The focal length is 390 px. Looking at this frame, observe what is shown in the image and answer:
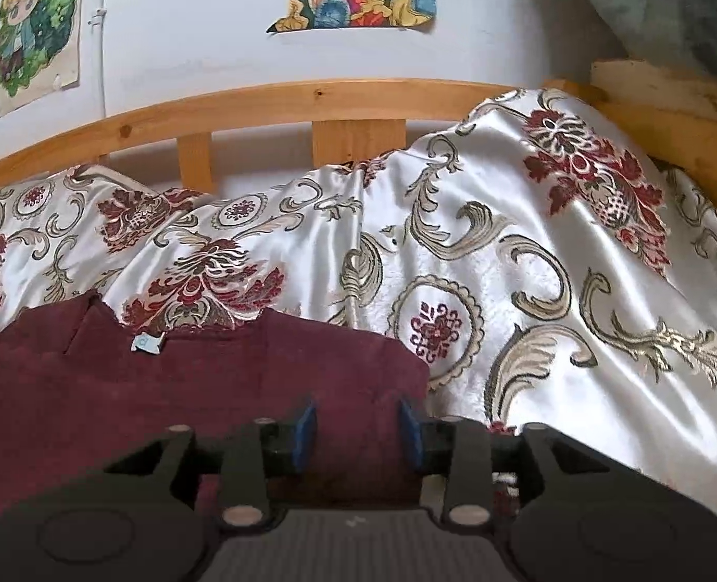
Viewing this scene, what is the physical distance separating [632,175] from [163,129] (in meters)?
0.551

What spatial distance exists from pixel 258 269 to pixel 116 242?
273 mm

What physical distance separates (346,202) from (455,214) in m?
0.102

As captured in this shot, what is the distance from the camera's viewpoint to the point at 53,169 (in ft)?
1.502

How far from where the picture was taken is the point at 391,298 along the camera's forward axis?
258 mm

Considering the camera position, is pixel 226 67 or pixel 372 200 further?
pixel 226 67

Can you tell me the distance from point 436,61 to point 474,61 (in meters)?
0.057

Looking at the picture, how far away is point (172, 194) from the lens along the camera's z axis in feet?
1.515

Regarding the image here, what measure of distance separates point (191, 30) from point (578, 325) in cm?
61.5

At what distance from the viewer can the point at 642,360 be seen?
158 mm

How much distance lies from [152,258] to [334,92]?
290 mm

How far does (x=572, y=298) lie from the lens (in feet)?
0.685

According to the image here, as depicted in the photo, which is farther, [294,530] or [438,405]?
[438,405]

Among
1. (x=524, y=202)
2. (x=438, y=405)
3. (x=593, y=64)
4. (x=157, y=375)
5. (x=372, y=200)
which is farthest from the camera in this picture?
(x=593, y=64)

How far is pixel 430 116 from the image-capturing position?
0.444 metres

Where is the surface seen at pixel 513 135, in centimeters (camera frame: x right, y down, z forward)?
(12.6, -12.9, 28.0)

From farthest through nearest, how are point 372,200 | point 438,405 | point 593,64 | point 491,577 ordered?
point 593,64 > point 372,200 > point 438,405 > point 491,577

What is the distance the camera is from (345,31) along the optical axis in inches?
17.92

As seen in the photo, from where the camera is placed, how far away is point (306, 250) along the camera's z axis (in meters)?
0.299

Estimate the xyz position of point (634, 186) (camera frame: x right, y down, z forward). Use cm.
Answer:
(23.0, -9.1, 25.4)

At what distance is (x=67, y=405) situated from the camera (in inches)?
6.64

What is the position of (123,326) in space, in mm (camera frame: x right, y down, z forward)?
(-193, 27, 274)

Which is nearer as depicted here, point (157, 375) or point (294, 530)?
point (294, 530)
